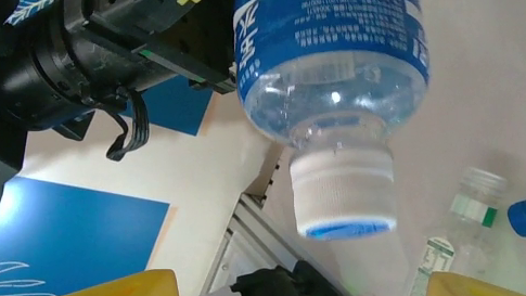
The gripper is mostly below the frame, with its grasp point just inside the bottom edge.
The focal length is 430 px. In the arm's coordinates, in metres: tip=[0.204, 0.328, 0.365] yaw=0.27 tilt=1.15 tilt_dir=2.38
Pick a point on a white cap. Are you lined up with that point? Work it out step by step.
White cap: at (344, 193)
Where the gripper would land, going straight down: right of the picture
Error right in the picture ≈ -0.008 m
Error up in the picture ≈ 0.029 m
Picture right, in the arm's axes = (cos(yaw), sin(yaw)) = (cos(0.27), sin(0.27)) = (0.964, 0.267)
Picture up, in the arm's axes = (-sin(yaw), cos(yaw)) = (-0.267, 0.964)
Move = error right * picture right + error up * picture up = -0.008 * (0.964, 0.267) + 0.029 * (-0.267, 0.964) = (-0.015, 0.026) m
Target = tip + move = (0.204, 0.328) + (-0.015, 0.026) = (0.189, 0.354) m
Distance to move = sqrt((-0.015)^2 + 0.026^2) = 0.030 m
Lined up (within 0.02 m)? 0.030 >= 0.02, so no
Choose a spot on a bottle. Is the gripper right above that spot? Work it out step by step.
Bottle: at (331, 63)
Where the gripper would land, going straight down: right of the picture
Error right in the picture ≈ 0.001 m
Error up in the picture ≈ 0.064 m
Picture right, in the arm's axes = (cos(yaw), sin(yaw)) = (cos(0.27), sin(0.27)) = (0.964, 0.267)
Picture up, in the arm's axes = (-sin(yaw), cos(yaw)) = (-0.267, 0.964)
Move = error right * picture right + error up * picture up = 0.001 * (0.964, 0.267) + 0.064 * (-0.267, 0.964) = (-0.016, 0.062) m
Target = tip + move = (0.204, 0.328) + (-0.016, 0.062) = (0.188, 0.390) m
Distance to move = sqrt((-0.016)^2 + 0.062^2) = 0.064 m
Lined up (within 0.02 m)? 0.064 >= 0.02, so no
